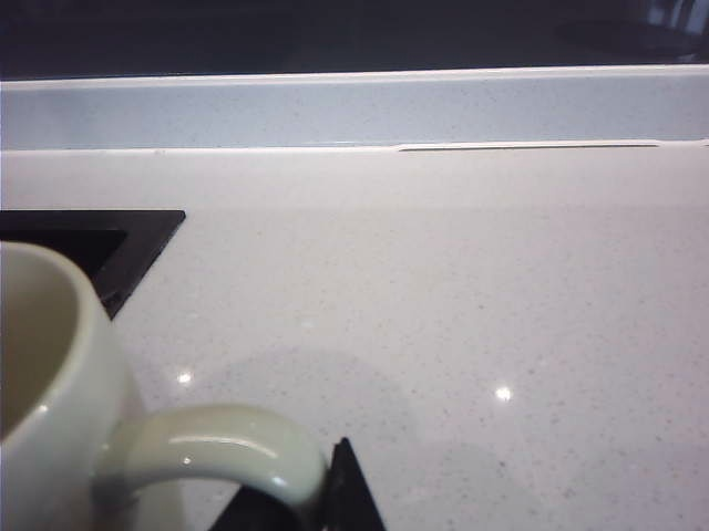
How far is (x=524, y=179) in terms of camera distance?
0.345 m

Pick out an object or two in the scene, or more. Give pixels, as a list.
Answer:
- mug (50,387)

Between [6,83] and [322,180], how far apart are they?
0.892ft

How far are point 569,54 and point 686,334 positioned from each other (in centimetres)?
25.0

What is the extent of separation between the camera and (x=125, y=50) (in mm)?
391

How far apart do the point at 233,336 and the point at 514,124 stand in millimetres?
272

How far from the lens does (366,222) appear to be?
0.998 ft

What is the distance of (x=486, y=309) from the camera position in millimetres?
233

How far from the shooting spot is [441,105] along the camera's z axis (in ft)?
1.240

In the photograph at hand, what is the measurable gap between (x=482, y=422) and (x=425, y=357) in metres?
0.037

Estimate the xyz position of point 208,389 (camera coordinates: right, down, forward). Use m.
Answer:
(-0.060, 0.050, 0.199)

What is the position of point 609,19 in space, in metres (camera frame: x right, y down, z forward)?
(0.180, -0.177, 0.365)

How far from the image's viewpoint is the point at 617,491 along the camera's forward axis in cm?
15.8

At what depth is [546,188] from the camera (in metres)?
0.333

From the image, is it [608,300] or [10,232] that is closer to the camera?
[608,300]

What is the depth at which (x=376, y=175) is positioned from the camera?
1.181 feet

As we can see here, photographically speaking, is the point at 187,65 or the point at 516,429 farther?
the point at 187,65

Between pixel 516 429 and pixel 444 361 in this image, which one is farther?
pixel 444 361
